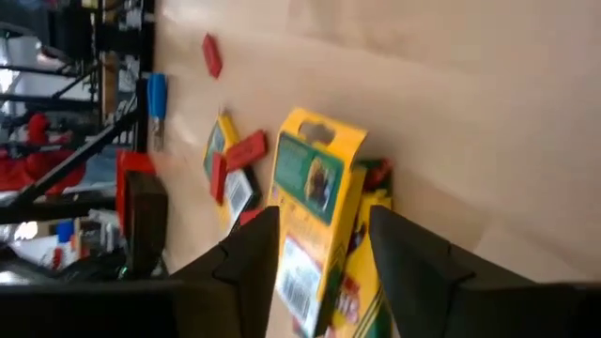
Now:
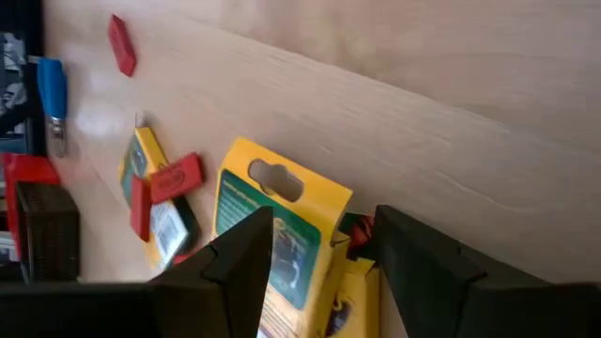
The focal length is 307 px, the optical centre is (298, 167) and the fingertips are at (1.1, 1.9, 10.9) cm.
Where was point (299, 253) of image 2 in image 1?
[329, 180]
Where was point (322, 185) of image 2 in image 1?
[348, 131]
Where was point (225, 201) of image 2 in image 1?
[281, 156]
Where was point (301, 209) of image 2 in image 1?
[332, 151]
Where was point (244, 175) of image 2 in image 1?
[296, 132]
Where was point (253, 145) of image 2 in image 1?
[303, 111]
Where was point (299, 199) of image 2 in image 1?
[331, 143]
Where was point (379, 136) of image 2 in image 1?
[393, 96]
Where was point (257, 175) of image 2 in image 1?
[303, 130]
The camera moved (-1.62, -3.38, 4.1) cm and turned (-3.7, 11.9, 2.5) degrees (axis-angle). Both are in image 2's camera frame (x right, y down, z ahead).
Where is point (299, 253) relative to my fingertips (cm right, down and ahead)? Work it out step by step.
Same point in image 1: (329, 180)
Lens distortion: small
With the camera's turn undone = (329, 180) rotated by (3.7, -11.9, -2.5) degrees = (265, 160)
Parallax in y = 160 - 253 = -93 px
Pixels from centre = 160 - 167 = -7 px
Depth = (focal length · move down - pixels from centre · move ahead) / parallax = (307 · (-3.38) - (-7) · 4.1) / (-93) = (-1037.66 - (-28.7)) / (-93) = -1008.96 / (-93) = 10.8 cm
Right of the camera = (x - centre x) · depth / focal length = (299 - 298) · 10.8 / 307 = 0.0 cm
Down from the camera = (y - centre y) · depth / focal length = (253 - 167) · 10.8 / 307 = 3.0 cm
From the fingertips = (right, down, depth) - fingertips = (0.0, 3.0, 10.8) - (1.1, 1.9, 10.9) = (-1.1, 1.1, -0.1) cm
Is that point where the fingertips would close? maybe
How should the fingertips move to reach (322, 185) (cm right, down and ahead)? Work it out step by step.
Same point in image 1: (348, 131)
Lens distortion: small
With the camera's turn undone = (348, 131) rotated by (3.7, -11.9, -2.5) degrees = (282, 110)
Parallax in y = 110 - 185 = -75 px
Pixels from centre = 110 - 167 = -57 px
Depth = (focal length · move down - pixels from centre · move ahead) / parallax = (307 · (-3.38) - (-57) · 4.1) / (-75) = (-1037.66 - (-233.7)) / (-75) = -803.96 / (-75) = 10.7 cm
Right of the camera = (x - centre x) · depth / focal length = (322 - 298) · 10.7 / 307 = 0.8 cm
Down from the camera = (y - centre y) · depth / focal length = (185 - 167) · 10.7 / 307 = 0.6 cm
From the fingertips = (right, down, depth) - fingertips = (0.8, 0.6, 10.7) - (1.1, 1.9, 10.9) = (-0.3, -1.3, -0.2) cm
Is that point where the fingertips would close? maybe
